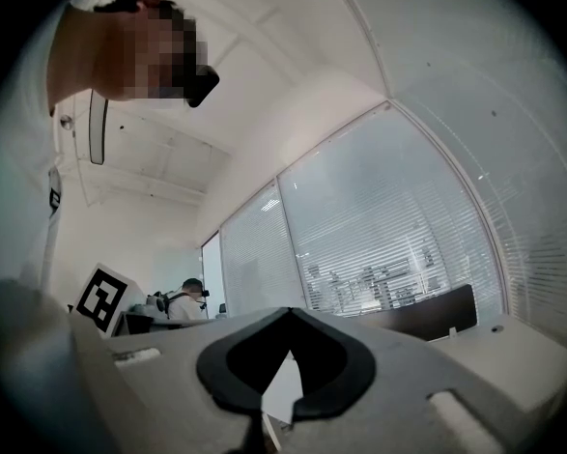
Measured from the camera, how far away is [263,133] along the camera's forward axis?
162.3 centimetres

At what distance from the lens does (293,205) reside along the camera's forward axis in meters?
1.179

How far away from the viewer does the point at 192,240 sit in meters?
2.459

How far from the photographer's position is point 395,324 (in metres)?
0.563

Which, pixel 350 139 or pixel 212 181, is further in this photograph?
pixel 212 181

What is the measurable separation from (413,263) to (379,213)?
0.334 meters

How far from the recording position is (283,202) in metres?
1.253

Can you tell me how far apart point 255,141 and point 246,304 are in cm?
190.5

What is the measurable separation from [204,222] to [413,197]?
2.689 meters

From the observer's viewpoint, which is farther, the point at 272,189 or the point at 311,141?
the point at 272,189

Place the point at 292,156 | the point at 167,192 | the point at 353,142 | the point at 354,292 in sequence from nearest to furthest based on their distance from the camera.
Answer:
the point at 354,292
the point at 353,142
the point at 292,156
the point at 167,192

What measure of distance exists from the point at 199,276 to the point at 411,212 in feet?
9.260

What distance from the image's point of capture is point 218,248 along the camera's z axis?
197.7cm

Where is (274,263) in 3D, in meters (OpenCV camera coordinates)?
(-0.075, 0.307, 1.212)

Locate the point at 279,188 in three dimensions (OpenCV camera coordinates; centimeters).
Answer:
(-3.6, -34.7, 130.4)

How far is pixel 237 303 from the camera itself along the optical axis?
1482 millimetres

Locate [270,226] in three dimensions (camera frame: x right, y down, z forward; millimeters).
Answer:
(-113, -5, 1308)

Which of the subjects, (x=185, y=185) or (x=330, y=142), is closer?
(x=330, y=142)

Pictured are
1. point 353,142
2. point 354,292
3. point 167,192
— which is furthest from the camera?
point 167,192

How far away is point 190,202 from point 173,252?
105.8 cm

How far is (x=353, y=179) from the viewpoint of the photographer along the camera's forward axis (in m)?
0.883

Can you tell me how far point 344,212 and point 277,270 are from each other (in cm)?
70.3

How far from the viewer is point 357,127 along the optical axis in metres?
0.891
